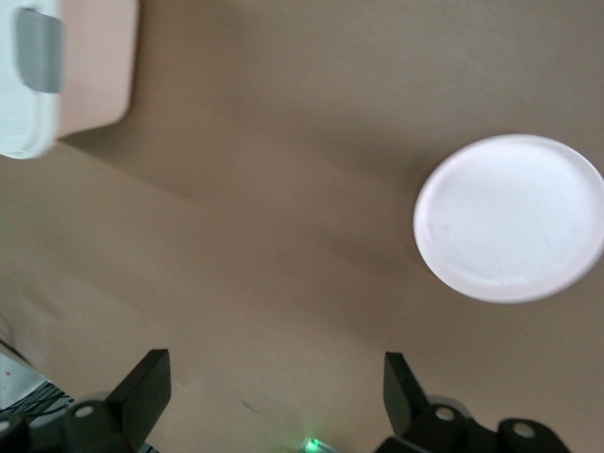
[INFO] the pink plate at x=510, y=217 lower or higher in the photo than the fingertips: higher
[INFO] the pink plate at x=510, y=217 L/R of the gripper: right
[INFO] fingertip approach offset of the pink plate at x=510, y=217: 23.6 cm
